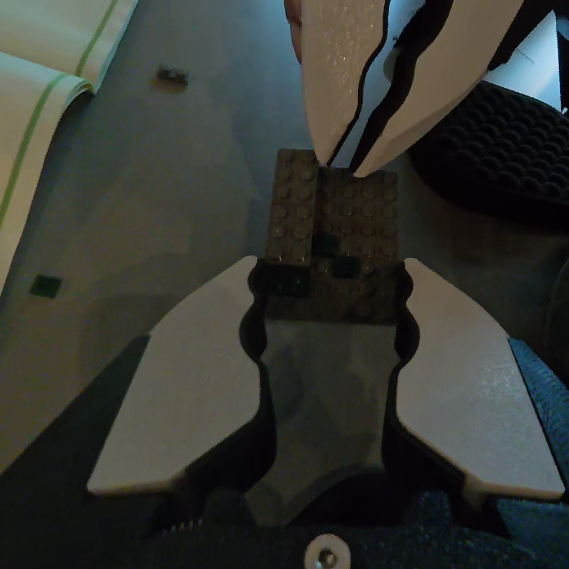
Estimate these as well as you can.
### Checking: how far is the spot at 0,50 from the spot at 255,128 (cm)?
roughly 12 cm

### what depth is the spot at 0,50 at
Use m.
About 0.21 m from the camera.

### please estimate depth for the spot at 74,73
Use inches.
8 in from the camera.

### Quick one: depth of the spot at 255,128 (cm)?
I'd estimate 24 cm.

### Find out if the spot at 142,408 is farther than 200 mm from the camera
no

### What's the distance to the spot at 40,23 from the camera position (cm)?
The depth is 22 cm.

